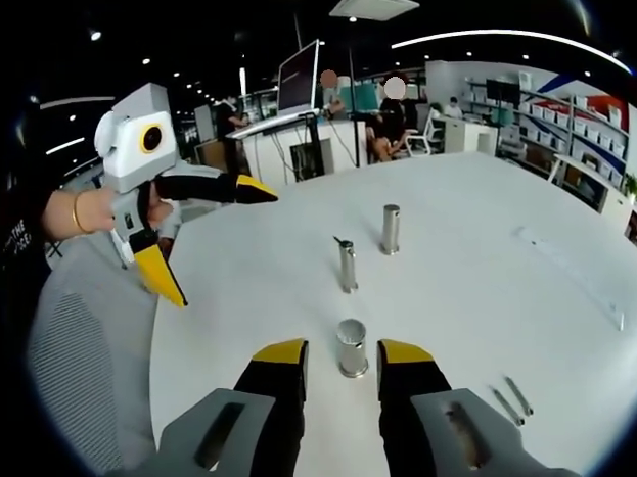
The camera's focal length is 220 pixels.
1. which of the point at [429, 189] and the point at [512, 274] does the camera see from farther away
point at [429, 189]
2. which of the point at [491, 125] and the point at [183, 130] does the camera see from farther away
point at [183, 130]
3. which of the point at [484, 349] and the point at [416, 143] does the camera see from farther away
point at [416, 143]
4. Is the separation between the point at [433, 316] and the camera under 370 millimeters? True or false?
true
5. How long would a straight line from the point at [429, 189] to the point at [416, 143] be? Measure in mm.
2026
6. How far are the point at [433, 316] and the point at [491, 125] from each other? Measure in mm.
4082
